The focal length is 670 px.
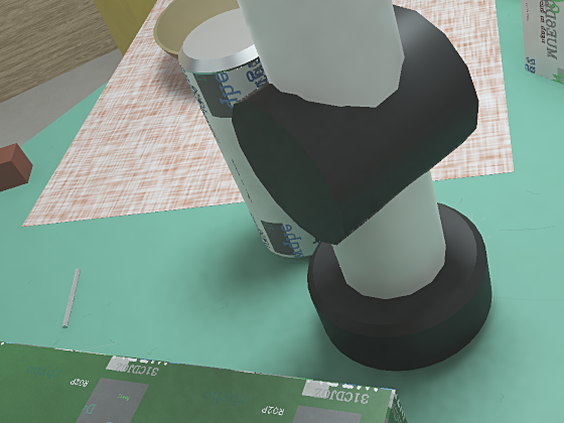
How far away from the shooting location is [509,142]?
0.403 m

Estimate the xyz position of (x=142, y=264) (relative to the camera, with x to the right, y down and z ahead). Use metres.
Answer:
(-0.087, 0.033, 0.426)

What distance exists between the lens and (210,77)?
0.996 ft

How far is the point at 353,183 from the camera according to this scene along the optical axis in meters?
0.234

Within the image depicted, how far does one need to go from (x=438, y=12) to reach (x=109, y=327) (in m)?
0.350

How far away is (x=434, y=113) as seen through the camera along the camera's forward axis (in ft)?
0.802

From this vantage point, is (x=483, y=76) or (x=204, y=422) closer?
(x=204, y=422)

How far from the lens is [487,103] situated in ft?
1.429

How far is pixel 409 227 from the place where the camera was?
0.276m

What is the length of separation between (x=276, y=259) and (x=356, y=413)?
197mm

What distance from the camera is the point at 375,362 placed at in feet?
1.017

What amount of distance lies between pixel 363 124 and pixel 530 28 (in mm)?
244

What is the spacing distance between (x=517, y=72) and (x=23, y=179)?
376mm

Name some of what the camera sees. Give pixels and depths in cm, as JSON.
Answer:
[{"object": "cube", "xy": [8, 167], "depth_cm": 52.5}]

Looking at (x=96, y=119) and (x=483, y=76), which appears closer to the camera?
(x=483, y=76)

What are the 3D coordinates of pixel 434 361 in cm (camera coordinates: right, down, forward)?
(7.0, 6.8, 30.5)

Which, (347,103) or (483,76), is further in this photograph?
(483,76)

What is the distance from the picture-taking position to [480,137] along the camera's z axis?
41.4 cm
